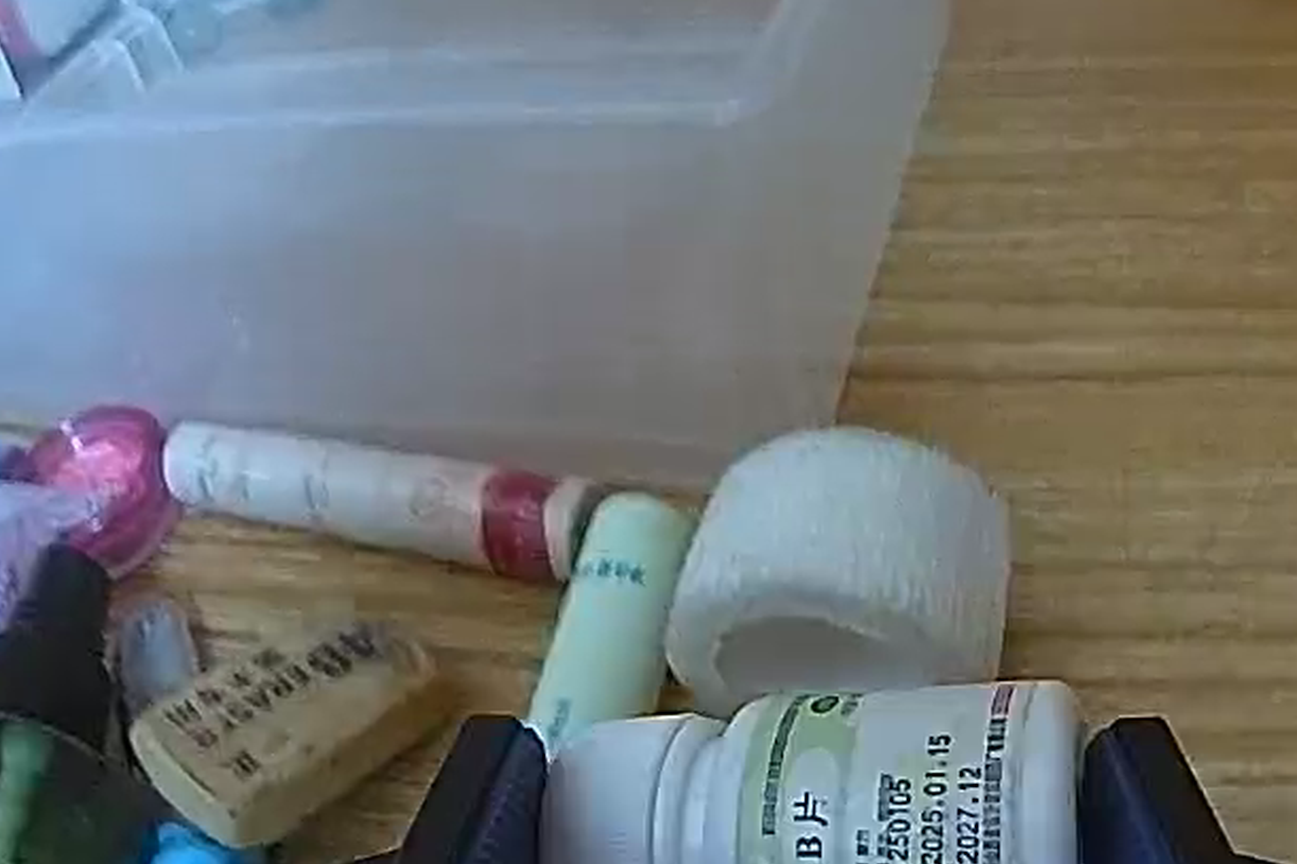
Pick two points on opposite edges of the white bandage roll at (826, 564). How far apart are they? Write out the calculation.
Actual size ≈ 3.9 cm
Edge pixels: (677, 583), (1012, 542)
Size in pixels = √((1012 - 677)² + (583 - 542)²) = 337 px
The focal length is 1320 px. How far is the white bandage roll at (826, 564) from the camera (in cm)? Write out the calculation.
Depth = focal length · actual size / size in pixels = 1320 · 3.9 / 337 = 15.3 cm
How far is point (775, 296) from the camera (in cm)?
16.8
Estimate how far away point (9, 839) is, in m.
0.128
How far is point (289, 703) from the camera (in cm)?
16.1
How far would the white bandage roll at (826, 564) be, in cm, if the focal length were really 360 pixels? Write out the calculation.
Depth = focal length · actual size / size in pixels = 360 · 3.9 / 337 = 4.2 cm
